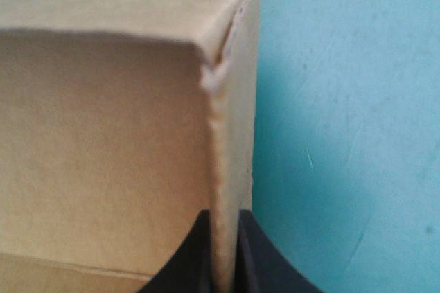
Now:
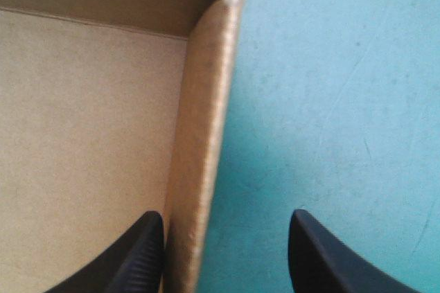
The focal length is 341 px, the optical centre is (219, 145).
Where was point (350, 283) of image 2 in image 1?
on the gripper
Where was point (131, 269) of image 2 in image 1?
on the gripper
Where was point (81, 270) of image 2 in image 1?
on the gripper
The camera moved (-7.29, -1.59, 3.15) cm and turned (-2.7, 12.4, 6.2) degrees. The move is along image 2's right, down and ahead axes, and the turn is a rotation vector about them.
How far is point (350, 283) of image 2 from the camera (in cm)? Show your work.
Match in image 1: it moves with the camera, so can't triangulate
Depth ≈ 7.5 cm
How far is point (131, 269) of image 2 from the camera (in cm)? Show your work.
Match in image 1: it moves with the camera, so can't triangulate
Depth ≈ 8.5 cm
